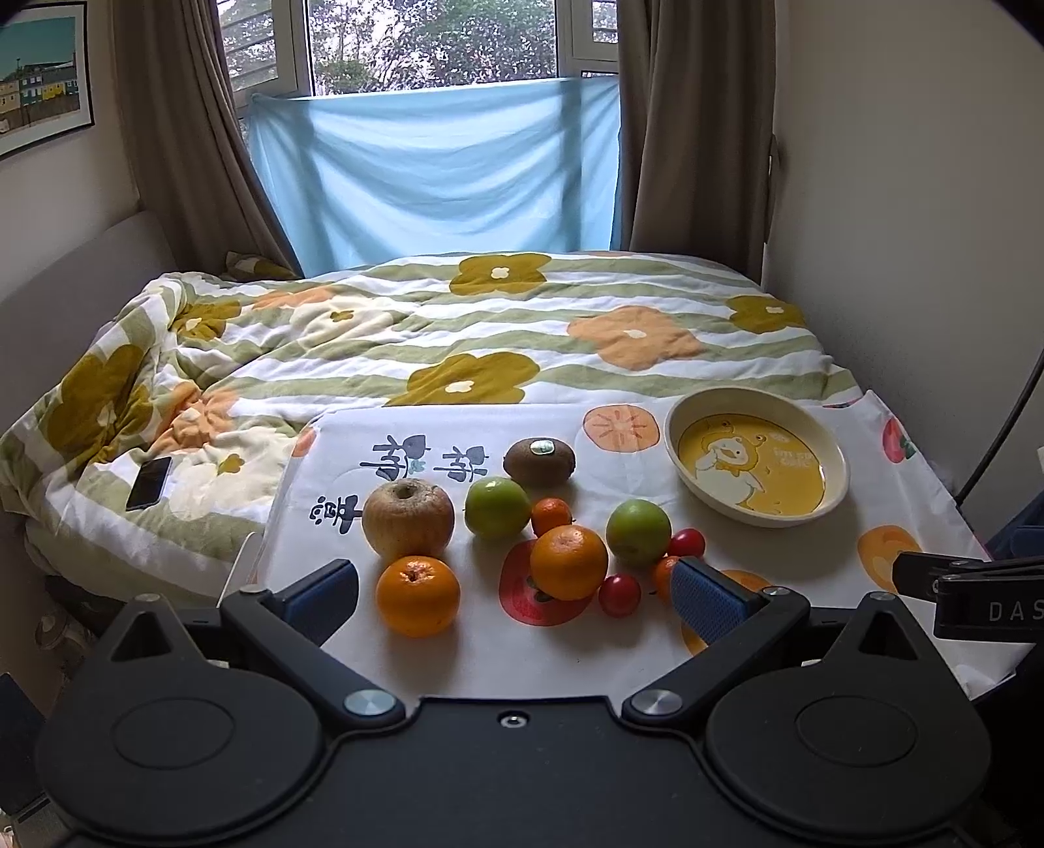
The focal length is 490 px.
Q1. In a depth map where nearer surfaces are rendered brighter, which of the phone or the kiwi would appear darker?
A1. The phone

Q2. Would it be wrong to deny that the kiwi is to the left of the phone, from the camera's perspective?
A2. No

Q3. Imagine walking toward the camera from a point far beyond both objects along its line of sight. Which would you reach second, the kiwi or the phone?
A3. The kiwi

Q4. The gripper is over the phone and must go to the kiwi. Which way across the image should it move, left or right?
A4. Right

Q5. To look directly at the bowl at (748, 451), should a person sharing the camera's viewpoint turn left or right?
A5. Right

